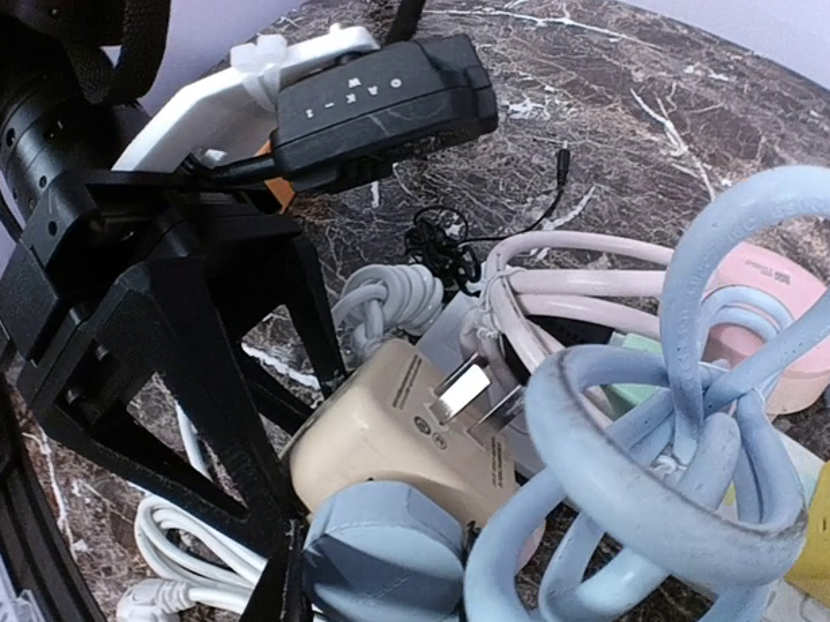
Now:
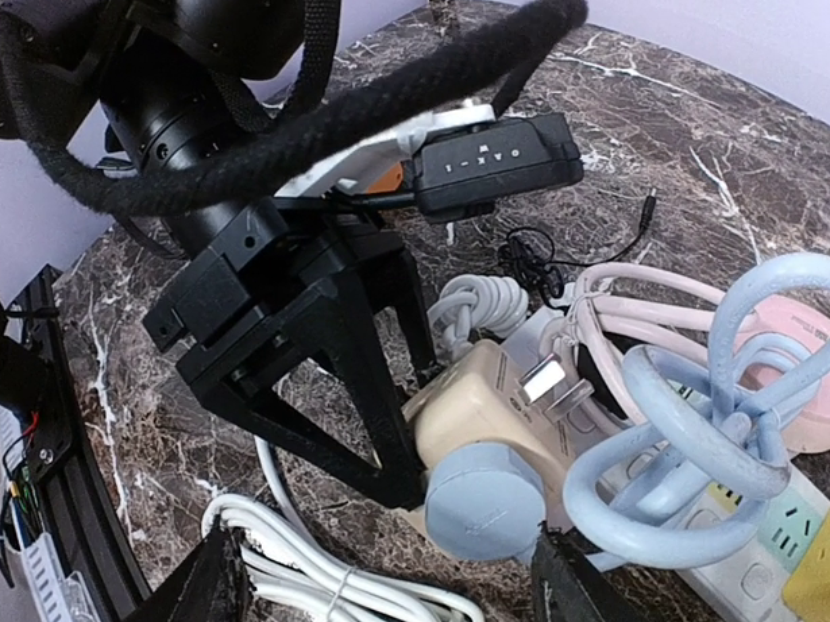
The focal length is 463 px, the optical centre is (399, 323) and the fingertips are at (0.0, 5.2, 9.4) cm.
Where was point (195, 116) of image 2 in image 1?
[42, 95]
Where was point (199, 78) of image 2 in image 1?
[53, 54]
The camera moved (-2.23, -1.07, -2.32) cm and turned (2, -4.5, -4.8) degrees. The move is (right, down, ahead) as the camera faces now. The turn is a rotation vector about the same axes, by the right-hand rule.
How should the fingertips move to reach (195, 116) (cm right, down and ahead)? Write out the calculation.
Same point in image 1: (42, 95)
Lens distortion: too large to triangulate
Depth ~ 14.3 cm
Right of the camera ~ -7.3 cm
Down from the camera ~ -7.4 cm
Offset = (right, down, depth) - fingertips = (-7.3, -7.4, 14.3) - (0.0, 5.2, 9.4) = (-7.3, -12.6, 4.9) cm
Between the fingers? no
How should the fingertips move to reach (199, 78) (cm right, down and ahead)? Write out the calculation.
Same point in image 1: (53, 54)
Lens distortion: too large to triangulate
Depth ~ 14.5 cm
Right of the camera ~ -7.4 cm
Down from the camera ~ -9.1 cm
Offset = (right, down, depth) - fingertips = (-7.4, -9.1, 14.5) - (0.0, 5.2, 9.4) = (-7.4, -14.3, 5.1) cm
Between the fingers? no
